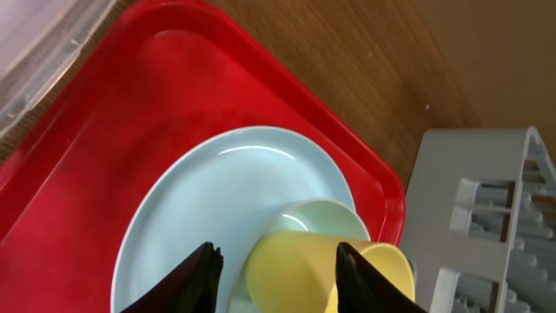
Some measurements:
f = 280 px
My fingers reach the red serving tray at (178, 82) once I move 6 cm to the left, 4 cm up and 11 cm forward.
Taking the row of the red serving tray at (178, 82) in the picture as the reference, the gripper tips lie below it.
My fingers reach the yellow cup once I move 1 cm to the right, 5 cm down and 3 cm forward.
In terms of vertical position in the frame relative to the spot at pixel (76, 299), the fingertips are further up.
